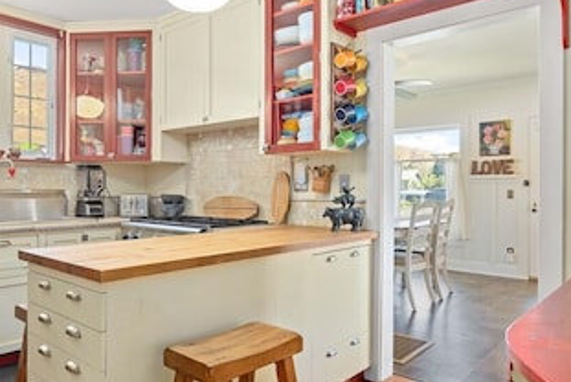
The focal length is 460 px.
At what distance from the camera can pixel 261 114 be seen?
2823 millimetres

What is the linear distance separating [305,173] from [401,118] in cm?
419

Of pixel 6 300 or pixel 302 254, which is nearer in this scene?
pixel 302 254

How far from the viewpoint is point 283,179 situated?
3.04 meters

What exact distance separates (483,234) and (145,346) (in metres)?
5.33

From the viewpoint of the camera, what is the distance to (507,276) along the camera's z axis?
573cm

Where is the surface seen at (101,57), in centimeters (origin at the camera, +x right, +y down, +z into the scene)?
(-149, -107, 356)

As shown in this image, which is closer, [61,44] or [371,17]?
[371,17]

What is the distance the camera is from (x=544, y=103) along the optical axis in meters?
2.18

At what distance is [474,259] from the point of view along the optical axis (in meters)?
6.03

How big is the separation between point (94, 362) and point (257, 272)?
72 cm

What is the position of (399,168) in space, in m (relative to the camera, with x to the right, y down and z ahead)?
(1.55, -0.32, 6.75)

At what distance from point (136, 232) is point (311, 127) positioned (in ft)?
4.62

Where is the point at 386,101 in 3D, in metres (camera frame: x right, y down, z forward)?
(0.54, -0.50, 2.66)

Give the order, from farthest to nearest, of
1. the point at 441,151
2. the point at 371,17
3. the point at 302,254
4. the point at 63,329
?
the point at 441,151
the point at 371,17
the point at 302,254
the point at 63,329

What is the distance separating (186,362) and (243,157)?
210 cm

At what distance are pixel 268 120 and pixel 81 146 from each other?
167cm

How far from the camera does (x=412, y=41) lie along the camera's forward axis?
2596mm

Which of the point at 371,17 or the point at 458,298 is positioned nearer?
the point at 371,17

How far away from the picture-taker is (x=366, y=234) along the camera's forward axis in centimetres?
255

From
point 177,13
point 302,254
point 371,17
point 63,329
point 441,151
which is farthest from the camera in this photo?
point 441,151

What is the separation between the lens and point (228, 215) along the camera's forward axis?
3.33 metres

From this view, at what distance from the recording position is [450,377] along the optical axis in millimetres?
2706
